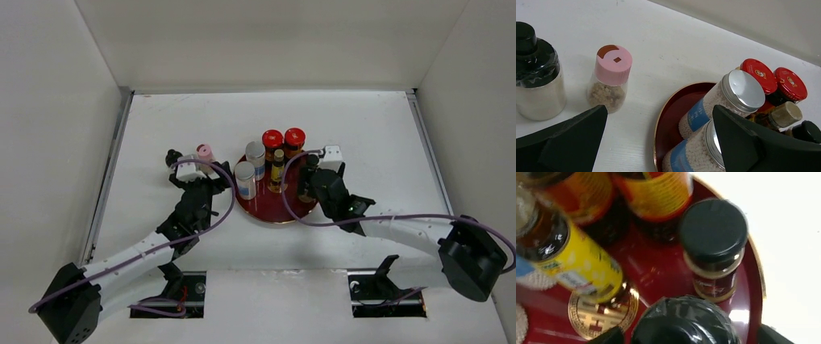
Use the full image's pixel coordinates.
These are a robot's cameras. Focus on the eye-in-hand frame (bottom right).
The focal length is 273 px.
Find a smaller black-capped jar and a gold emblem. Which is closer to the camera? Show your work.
Smaller black-capped jar: pixel (713, 245), depth ~ 15.2 cm
Gold emblem: pixel (601, 313), depth ~ 25.9 cm
Depths: 15.2 < 25.9
Answer: smaller black-capped jar
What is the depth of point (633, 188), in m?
0.188
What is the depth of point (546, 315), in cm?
26.3
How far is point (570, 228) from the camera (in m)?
0.170
